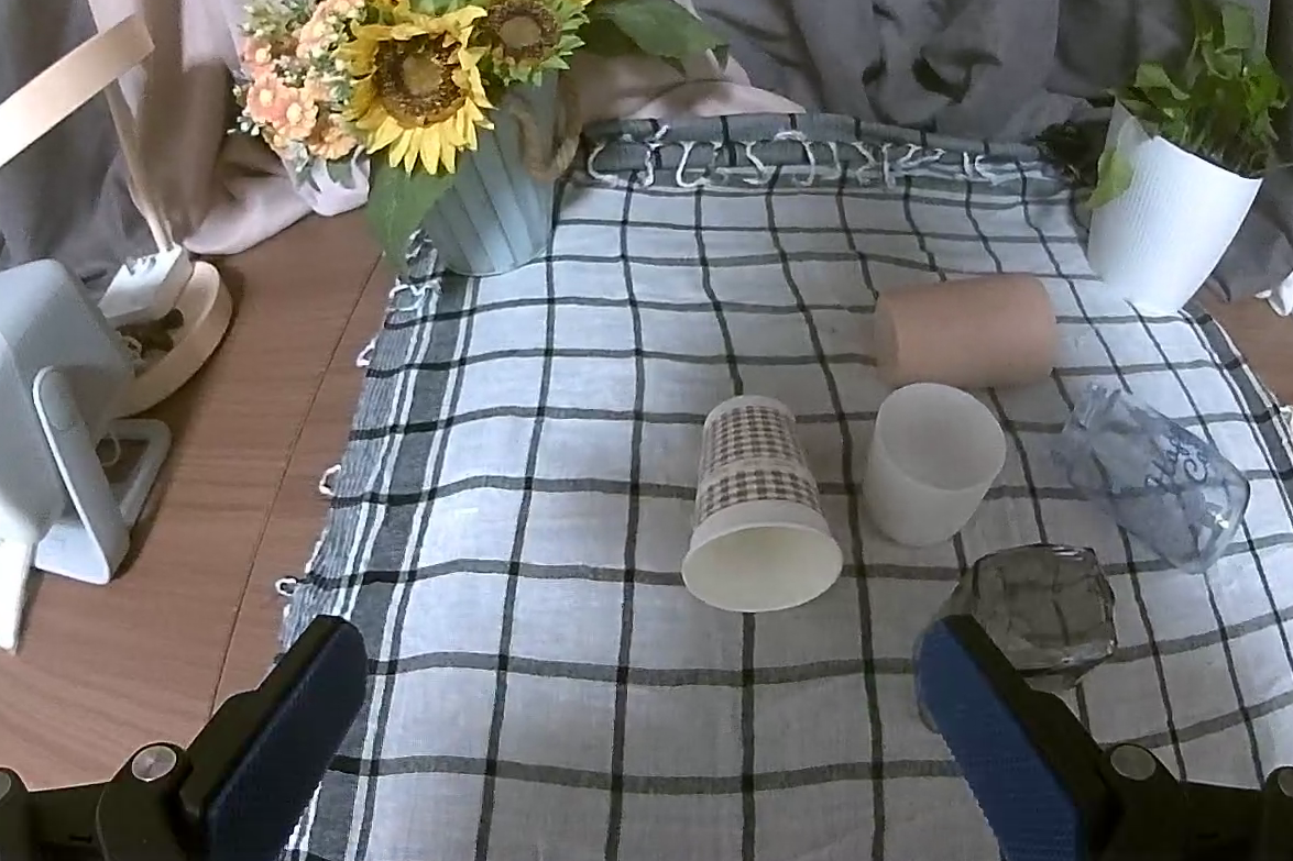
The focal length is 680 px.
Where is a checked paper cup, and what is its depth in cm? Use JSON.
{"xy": [758, 503], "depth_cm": 28.7}
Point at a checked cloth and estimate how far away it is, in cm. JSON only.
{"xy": [607, 739], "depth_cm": 28.7}
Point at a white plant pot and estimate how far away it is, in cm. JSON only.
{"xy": [1163, 228], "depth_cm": 38.6}
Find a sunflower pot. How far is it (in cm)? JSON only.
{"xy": [475, 211], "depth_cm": 45.3}
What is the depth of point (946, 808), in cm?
24.9
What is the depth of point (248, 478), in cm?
40.3
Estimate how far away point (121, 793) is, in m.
0.054
